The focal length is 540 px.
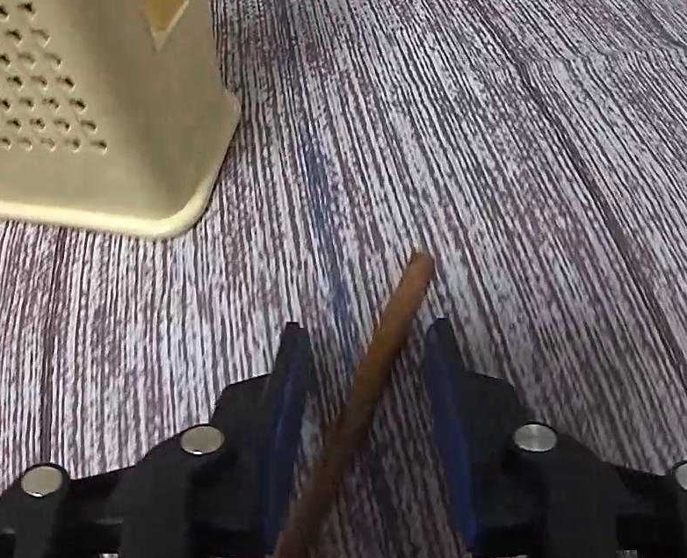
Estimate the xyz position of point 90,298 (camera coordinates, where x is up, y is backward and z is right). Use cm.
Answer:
(-0.7, -14.4, -7.3)

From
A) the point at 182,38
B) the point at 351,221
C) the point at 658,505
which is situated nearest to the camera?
the point at 658,505

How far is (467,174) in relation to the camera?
0.16 meters

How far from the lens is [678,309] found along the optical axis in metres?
0.13

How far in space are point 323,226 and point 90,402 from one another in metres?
0.08

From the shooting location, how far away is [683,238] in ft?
0.46

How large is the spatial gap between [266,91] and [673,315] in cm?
15.0

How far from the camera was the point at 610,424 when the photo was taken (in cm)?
11.6

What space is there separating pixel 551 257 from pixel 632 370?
0.125 feet

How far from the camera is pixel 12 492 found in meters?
0.07

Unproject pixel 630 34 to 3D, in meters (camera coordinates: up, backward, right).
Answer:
(0.099, -0.188, 0.122)

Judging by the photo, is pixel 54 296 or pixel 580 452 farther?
pixel 54 296

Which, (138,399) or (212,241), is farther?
(212,241)

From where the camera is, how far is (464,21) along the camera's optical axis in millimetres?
196

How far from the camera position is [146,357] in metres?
0.13

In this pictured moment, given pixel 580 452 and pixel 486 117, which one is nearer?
pixel 580 452

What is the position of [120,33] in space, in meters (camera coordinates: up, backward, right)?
(0.051, -0.100, -0.048)

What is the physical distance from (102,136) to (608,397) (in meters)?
0.14

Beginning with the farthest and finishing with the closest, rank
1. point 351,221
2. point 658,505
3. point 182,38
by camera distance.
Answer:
point 351,221 > point 182,38 > point 658,505

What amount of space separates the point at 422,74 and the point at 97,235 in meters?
0.12

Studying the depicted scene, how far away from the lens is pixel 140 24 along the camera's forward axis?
10.5 centimetres

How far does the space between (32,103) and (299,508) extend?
11.5cm

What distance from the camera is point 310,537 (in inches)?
4.33
